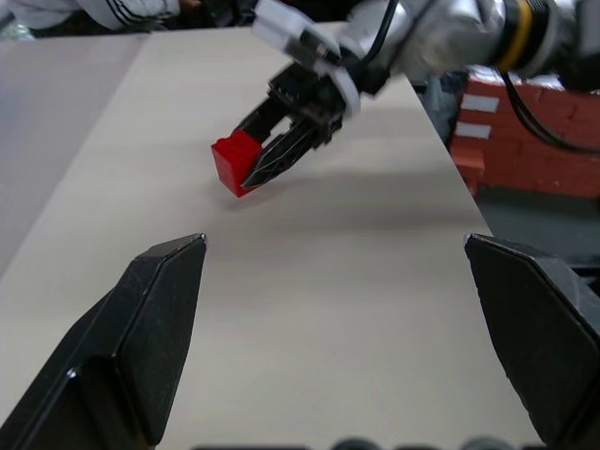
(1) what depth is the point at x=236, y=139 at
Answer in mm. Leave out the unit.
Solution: 327
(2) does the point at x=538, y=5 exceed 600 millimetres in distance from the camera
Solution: No.
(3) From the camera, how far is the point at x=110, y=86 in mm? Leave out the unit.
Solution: 529
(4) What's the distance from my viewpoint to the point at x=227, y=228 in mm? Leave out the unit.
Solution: 322
